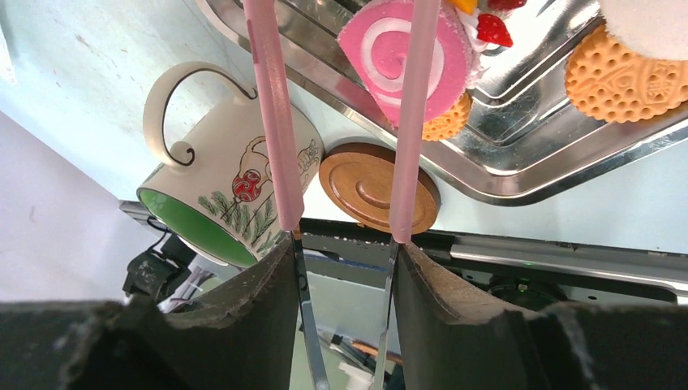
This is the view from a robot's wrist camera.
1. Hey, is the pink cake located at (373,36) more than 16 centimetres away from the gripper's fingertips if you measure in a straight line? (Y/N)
N
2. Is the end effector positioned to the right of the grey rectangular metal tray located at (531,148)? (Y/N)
N
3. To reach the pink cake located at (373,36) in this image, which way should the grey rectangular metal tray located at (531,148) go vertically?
up
